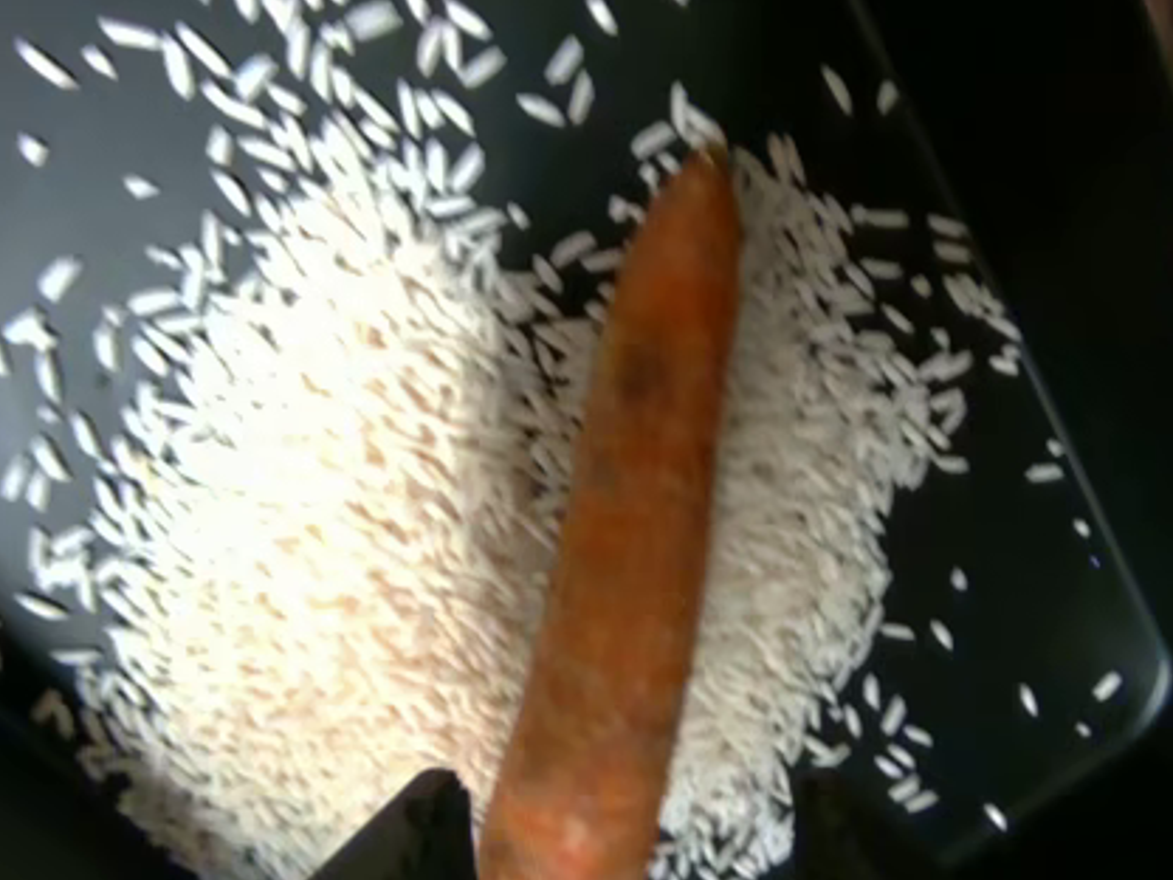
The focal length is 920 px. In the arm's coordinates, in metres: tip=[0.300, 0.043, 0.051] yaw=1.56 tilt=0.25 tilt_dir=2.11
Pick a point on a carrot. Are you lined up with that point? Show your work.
Carrot: pixel (587, 762)
Going straight down, the gripper lands at: (557, 642)
Offset right in the picture ≈ 0.003 m
Offset up in the picture ≈ -0.016 m
Picture right, in the arm's axes = (cos(yaw), sin(yaw)) = (cos(1.56), sin(1.56)) = (0.011, 1.000)
Picture up, in the arm's axes = (-sin(yaw), cos(yaw)) = (-1.000, 0.011)
Move = offset right · picture right + offset up · picture up = 0.003 · (0.011, 1.000) + (-0.016) · (-1.000, 0.011) = (0.016, 0.003) m
Goal = tip + move = (0.300, 0.043) + (0.016, 0.003) = (0.316, 0.046) m
Distance to move = √(0.016² + 0.003²) = 0.016 m
Lined up (within 0.02 m)? 0.016 < 0.02, so yes
